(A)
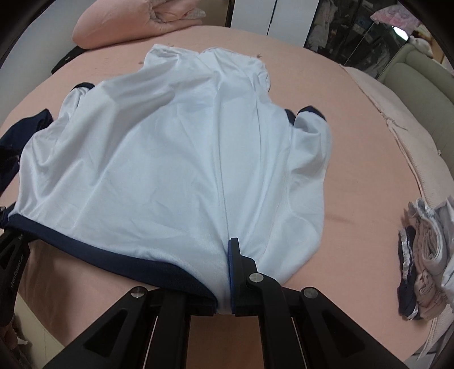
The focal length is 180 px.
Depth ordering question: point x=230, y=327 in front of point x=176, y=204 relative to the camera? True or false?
True.
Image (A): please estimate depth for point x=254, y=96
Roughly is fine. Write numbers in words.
Two hundred one millimetres.
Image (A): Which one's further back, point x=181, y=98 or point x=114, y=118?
Point x=181, y=98.
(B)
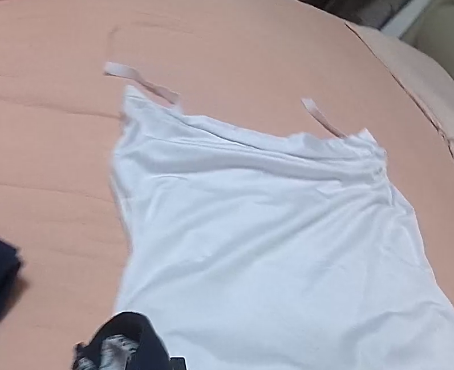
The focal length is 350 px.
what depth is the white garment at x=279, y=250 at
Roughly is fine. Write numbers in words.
Two hundred ninety-four millimetres.
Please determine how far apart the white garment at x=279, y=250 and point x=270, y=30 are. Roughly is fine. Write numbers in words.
Five hundred sixty-seven millimetres.
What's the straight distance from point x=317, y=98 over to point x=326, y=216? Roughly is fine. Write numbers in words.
Two hundred sixty-nine millimetres.
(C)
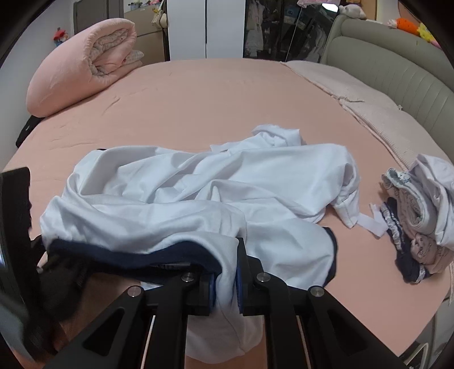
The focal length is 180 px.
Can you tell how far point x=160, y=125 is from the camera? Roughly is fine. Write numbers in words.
Two hundred eighty-four millimetres.
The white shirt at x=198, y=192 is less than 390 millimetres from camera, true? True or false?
True.
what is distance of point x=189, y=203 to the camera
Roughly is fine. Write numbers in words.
One hundred forty-one millimetres.
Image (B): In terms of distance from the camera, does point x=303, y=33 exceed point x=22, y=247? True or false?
True.
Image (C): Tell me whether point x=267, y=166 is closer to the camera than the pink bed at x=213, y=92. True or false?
True.
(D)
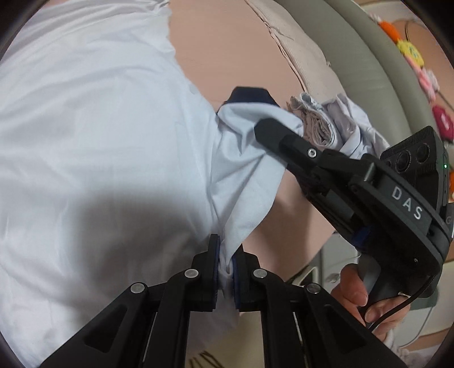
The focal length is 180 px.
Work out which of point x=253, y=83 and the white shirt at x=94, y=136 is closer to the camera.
The white shirt at x=94, y=136.
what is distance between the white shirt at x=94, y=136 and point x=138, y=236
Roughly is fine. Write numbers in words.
Seventy-six millimetres.
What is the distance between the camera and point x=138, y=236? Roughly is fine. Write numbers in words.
One hundred five millimetres.
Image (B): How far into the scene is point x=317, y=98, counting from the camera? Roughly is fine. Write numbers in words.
Five hundred forty-five millimetres.
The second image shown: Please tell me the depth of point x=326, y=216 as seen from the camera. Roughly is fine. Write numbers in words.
Three hundred forty-two millimetres.
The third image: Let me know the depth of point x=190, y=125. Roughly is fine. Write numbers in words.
Two hundred eighty-five millimetres.
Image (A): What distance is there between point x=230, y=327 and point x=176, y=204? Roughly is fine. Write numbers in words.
Ninety-four millimetres.
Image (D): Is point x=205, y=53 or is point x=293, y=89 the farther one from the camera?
Point x=293, y=89.
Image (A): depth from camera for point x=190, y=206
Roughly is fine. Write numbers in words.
One hundred twenty-four millimetres.
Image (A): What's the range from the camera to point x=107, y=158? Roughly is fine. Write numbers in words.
One hundred thirty-six millimetres.
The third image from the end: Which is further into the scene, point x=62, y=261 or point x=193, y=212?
Point x=193, y=212.
